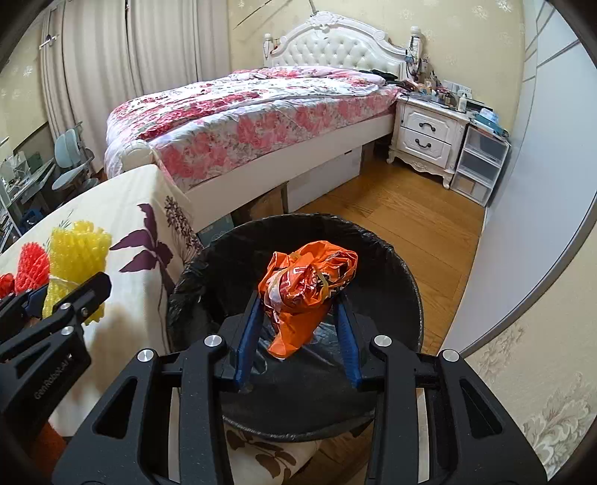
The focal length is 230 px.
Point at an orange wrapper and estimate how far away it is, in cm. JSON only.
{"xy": [299, 282], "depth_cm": 9.8}
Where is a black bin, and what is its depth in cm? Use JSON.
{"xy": [301, 398], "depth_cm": 20.5}
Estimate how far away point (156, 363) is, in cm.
6.0
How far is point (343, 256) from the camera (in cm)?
11.3
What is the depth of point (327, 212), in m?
1.231
